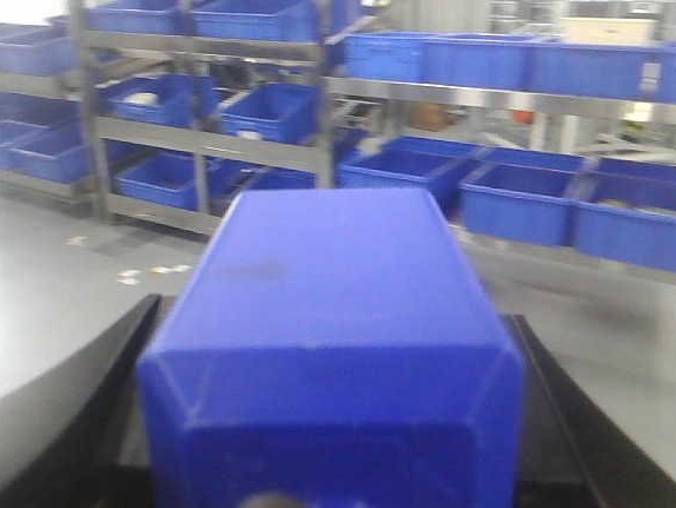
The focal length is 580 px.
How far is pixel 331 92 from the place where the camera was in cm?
219.2

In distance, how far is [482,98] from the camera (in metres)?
1.949

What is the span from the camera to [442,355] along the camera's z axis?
0.074m

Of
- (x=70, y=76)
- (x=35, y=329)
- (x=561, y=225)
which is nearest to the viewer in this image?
(x=561, y=225)

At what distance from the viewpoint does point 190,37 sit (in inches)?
96.34

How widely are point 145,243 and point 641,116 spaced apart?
2242 millimetres

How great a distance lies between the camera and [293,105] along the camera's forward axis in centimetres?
276.8

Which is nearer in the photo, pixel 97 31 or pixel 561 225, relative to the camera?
pixel 561 225

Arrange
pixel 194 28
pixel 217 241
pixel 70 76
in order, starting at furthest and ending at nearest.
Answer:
pixel 70 76 → pixel 194 28 → pixel 217 241

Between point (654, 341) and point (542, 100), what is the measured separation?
105.7 cm

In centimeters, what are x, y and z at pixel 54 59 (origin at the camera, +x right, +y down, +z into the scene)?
(-143.9, -98.9, 287.6)

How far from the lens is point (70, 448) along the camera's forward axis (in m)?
0.074

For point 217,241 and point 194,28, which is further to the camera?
point 194,28

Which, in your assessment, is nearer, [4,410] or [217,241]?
[4,410]

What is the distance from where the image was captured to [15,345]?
6.791 ft

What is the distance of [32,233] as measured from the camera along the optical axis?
9.821 feet

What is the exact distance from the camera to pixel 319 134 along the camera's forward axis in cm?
227.8

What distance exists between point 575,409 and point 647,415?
6.881 ft

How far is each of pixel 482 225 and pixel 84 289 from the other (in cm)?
166.1

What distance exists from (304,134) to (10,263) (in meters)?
1.494

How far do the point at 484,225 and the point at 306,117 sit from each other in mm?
961

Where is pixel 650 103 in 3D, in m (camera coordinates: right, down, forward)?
(0.942, -0.457, 1.766)

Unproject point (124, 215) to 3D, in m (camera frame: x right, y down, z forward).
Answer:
(-1.132, -0.206, 3.039)
